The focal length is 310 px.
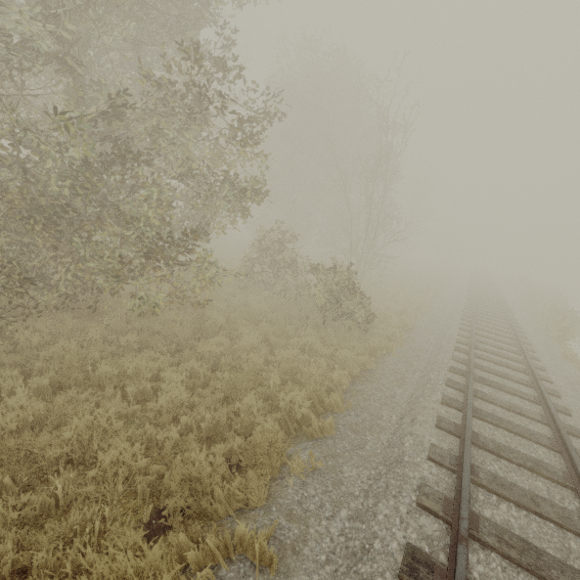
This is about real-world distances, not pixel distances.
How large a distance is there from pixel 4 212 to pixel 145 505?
21.0ft

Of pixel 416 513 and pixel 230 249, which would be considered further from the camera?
pixel 230 249

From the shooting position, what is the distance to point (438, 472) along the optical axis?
453 cm

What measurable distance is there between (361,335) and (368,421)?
4744mm

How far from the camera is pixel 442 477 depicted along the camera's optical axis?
4.46 meters

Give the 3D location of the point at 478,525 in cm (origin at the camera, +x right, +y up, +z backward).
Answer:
(220, -274, -373)

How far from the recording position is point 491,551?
353 cm

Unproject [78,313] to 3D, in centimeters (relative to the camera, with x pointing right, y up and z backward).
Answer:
(-564, -62, -837)

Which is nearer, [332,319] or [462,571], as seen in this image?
[462,571]

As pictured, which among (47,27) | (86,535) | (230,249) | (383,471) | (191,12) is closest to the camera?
(86,535)

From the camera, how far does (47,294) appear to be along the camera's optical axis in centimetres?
719

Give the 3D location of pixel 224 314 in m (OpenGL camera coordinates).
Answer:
(-2.14, -0.79, -10.23)

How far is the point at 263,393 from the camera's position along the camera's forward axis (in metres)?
6.52

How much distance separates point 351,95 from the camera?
24497mm

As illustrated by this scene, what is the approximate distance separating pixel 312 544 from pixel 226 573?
914 mm

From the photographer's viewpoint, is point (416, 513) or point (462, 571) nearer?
point (462, 571)

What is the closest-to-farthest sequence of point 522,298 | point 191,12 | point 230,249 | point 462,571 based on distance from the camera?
point 462,571, point 191,12, point 230,249, point 522,298

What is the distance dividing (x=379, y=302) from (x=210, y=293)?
309 inches

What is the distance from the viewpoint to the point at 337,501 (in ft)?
12.9

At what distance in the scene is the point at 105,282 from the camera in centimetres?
851

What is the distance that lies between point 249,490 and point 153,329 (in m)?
5.35

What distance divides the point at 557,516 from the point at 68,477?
6186 millimetres
